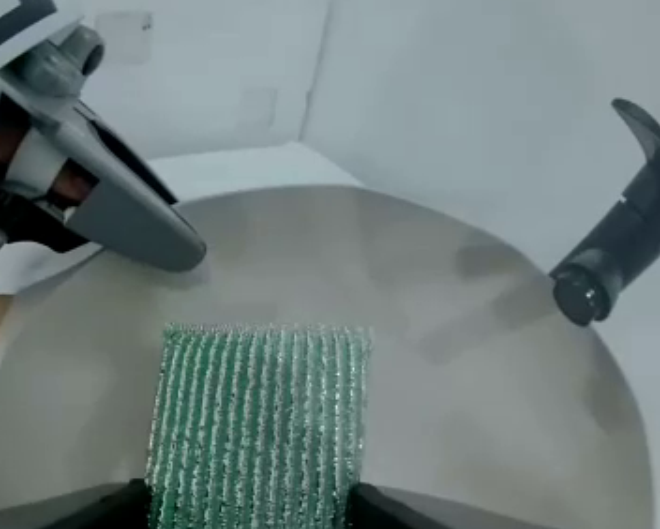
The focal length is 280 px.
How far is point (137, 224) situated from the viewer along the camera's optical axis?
0.109m

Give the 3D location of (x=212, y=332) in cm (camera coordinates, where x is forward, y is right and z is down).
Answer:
(9.2, -4.1, 2.3)

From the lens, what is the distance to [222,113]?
343 mm

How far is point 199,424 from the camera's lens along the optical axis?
0.072 m

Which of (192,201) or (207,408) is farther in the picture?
(192,201)

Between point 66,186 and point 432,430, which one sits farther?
point 432,430

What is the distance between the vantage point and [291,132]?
42.8cm

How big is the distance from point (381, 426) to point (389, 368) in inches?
1.66

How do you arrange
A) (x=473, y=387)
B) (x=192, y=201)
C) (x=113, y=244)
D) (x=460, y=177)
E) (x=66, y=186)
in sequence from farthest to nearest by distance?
(x=460, y=177)
(x=473, y=387)
(x=192, y=201)
(x=113, y=244)
(x=66, y=186)

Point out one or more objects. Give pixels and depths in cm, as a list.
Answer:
- scrubber [259,468]: 6.7 cm

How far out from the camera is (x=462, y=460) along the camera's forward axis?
170mm

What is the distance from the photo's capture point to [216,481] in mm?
62

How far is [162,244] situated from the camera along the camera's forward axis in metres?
0.124

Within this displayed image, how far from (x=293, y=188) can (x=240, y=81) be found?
24.1 centimetres

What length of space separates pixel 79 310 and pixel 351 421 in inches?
5.63

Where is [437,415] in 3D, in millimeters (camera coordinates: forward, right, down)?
(184, 81, 100)

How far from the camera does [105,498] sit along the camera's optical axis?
0.039 meters

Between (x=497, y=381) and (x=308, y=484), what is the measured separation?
0.564ft
